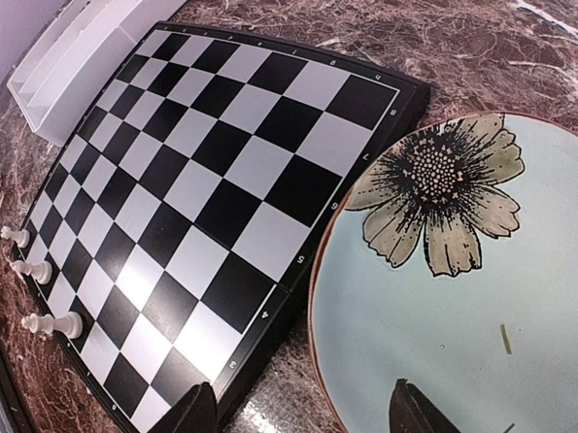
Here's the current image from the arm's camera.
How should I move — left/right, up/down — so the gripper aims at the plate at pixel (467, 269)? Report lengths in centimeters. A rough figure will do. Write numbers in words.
Eight centimetres right and one centimetre up
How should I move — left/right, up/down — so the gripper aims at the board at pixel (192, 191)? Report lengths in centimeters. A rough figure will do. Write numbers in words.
Seven centimetres left and three centimetres up
